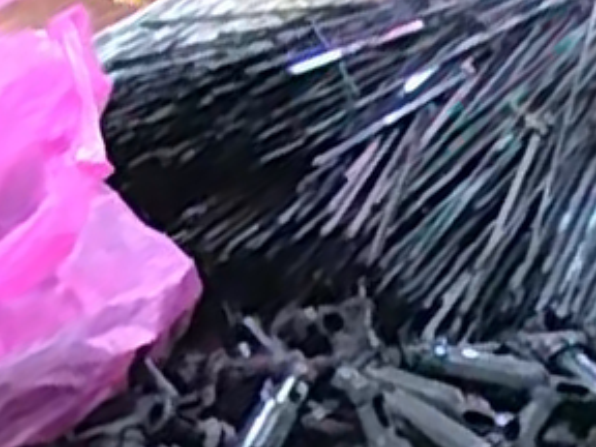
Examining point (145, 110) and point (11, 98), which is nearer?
point (11, 98)

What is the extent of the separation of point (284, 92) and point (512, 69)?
208 millimetres

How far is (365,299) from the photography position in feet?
1.987

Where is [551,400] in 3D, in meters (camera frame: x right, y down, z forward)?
(0.090, 0.064, 0.500)

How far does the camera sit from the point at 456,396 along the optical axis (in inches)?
19.28

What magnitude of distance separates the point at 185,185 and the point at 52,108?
160 mm

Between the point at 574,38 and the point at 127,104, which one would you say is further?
the point at 574,38

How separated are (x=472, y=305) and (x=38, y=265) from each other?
0.217 m

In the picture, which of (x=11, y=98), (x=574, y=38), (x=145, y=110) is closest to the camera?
(x=11, y=98)

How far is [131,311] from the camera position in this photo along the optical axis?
20.27 inches

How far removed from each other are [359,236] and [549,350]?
11.5 centimetres

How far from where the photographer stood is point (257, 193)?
25.92 inches

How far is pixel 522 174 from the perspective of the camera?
719mm

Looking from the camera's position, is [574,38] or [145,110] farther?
[574,38]

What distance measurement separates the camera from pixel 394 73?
0.755m

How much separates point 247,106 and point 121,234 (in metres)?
0.127

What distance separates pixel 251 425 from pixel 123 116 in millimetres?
267

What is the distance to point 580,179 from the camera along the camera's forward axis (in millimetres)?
740

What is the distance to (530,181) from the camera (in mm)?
717

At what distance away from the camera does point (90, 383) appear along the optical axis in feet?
1.604

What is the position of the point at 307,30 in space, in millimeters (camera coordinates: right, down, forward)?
(5, -112, 780)

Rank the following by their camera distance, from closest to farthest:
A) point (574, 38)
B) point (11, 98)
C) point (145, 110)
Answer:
point (11, 98) < point (145, 110) < point (574, 38)

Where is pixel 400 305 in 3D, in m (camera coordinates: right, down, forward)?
(0.045, 0.036, 0.611)
